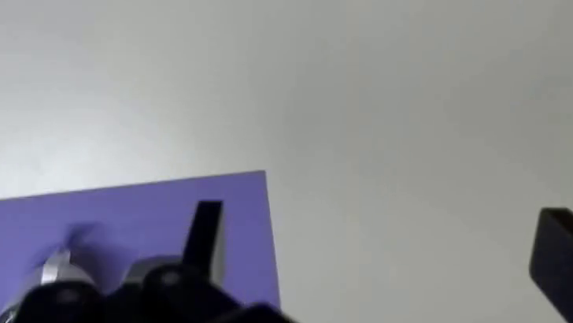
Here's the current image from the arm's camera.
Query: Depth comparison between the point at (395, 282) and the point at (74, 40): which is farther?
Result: point at (395, 282)
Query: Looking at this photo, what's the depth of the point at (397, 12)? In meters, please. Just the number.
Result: 0.638
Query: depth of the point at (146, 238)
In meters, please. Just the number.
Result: 0.649
